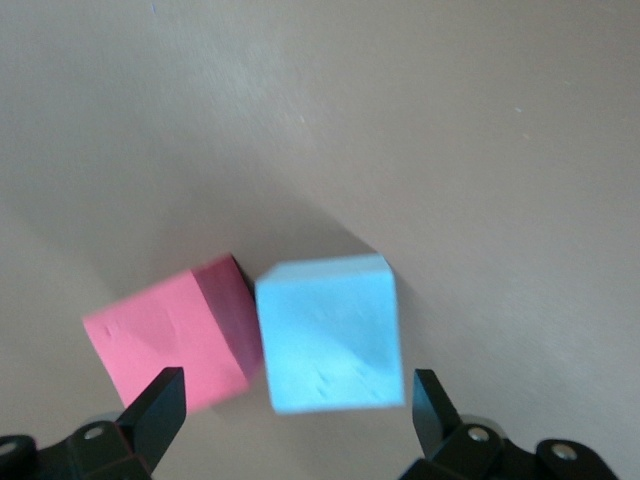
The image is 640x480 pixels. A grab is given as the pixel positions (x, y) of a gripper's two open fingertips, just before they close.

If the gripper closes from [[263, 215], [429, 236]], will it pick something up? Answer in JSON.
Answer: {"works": false, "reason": "slips"}

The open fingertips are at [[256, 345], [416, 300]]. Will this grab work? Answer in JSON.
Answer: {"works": false, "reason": "blocked"}

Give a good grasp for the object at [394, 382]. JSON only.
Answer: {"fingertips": [[266, 265], [409, 365]]}

